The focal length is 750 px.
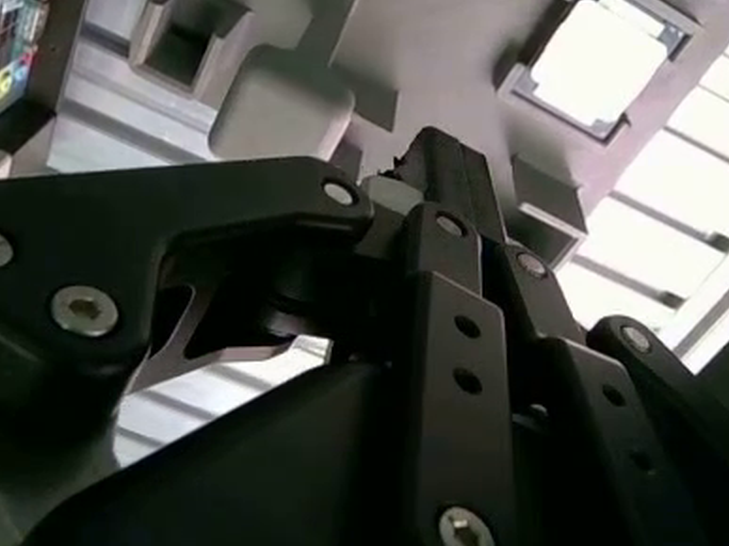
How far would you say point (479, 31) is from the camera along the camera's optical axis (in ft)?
0.98

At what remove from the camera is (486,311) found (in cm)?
10.3

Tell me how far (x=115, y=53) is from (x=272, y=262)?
0.26m

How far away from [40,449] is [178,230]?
0.098 feet

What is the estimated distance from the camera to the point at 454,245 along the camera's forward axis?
118 millimetres

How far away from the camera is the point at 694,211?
1.143 ft

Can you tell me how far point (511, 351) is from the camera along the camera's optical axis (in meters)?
0.11

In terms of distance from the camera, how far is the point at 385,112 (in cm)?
30.0

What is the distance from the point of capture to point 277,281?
4.39 inches

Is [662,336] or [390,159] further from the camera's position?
[662,336]

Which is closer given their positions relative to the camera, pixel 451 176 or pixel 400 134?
pixel 451 176

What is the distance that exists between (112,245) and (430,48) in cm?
24.4

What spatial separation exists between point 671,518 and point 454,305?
1.40 inches

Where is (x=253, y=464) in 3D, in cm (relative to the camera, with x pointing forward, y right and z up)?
(7.3, -1.0, -1.8)

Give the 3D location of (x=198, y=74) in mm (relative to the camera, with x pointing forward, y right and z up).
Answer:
(281, -63, 75)

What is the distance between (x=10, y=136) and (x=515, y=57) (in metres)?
0.21

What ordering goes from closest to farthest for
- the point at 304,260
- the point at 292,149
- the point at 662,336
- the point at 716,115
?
the point at 304,260 < the point at 292,149 < the point at 716,115 < the point at 662,336

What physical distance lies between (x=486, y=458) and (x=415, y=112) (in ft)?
0.86

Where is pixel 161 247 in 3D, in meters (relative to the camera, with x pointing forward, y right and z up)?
(0.089, -0.024, 0.003)

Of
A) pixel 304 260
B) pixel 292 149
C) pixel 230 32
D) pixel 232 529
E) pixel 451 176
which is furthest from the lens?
pixel 230 32

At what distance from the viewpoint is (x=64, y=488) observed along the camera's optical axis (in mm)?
73

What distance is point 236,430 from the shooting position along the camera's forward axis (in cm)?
7.6
